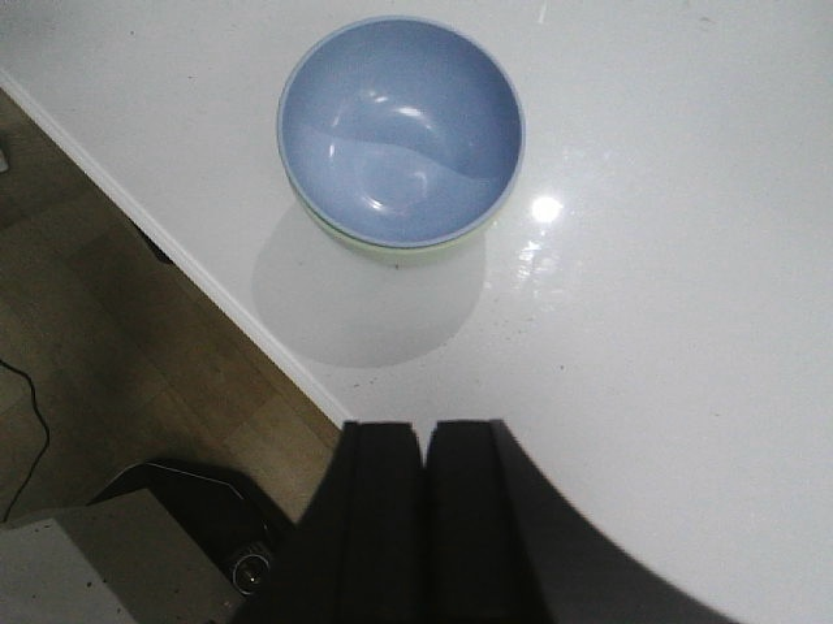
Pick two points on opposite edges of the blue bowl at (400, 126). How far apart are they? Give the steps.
Physical span ≈ 13.5 cm
Opposite edges: (277, 120), (521, 145)
Span in the image = √((521 - 277)² + (145 - 120)²) = 245 px
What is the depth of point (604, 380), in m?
0.374
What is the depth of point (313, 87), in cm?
36.9
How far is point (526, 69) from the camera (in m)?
0.463
